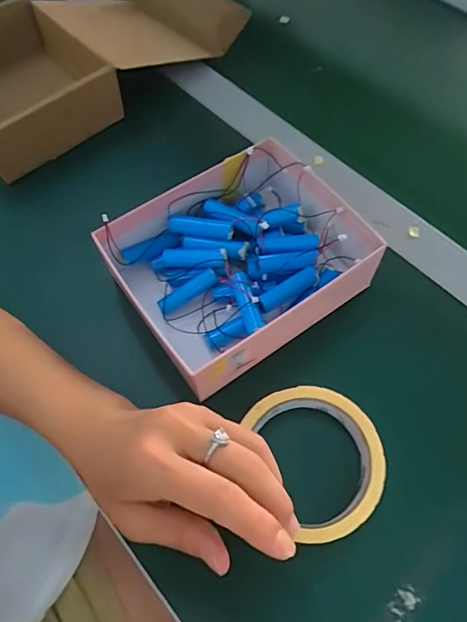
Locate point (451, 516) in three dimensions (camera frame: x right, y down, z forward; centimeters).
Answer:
(13.6, 12.9, 28.6)

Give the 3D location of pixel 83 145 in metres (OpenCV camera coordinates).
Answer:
(-0.155, -0.171, 0.472)

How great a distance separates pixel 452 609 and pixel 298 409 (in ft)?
0.473

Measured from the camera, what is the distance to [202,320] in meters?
0.357

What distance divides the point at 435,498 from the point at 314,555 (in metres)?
0.085

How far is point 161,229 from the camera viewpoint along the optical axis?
0.362 m

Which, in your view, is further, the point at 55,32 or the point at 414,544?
the point at 55,32

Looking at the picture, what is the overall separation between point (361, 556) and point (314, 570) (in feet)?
0.099

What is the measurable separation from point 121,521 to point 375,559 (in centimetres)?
15.7

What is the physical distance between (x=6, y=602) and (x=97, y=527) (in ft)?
0.314

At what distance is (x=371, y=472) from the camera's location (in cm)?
28.6

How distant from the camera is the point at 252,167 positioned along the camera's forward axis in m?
0.385

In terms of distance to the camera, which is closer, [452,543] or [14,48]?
[452,543]

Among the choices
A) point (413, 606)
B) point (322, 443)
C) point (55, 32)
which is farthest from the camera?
point (55, 32)

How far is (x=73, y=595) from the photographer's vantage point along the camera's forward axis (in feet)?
1.304

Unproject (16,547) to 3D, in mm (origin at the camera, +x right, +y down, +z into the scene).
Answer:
(-195, 213, 410)

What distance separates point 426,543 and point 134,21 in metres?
0.584

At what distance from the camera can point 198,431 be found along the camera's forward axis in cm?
22.5

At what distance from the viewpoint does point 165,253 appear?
0.365 meters

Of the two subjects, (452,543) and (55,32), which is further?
(55,32)

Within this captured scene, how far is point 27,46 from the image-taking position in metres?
0.462

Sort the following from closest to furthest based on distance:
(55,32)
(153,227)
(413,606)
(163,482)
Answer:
(163,482), (413,606), (153,227), (55,32)

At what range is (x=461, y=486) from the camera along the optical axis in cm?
29.5
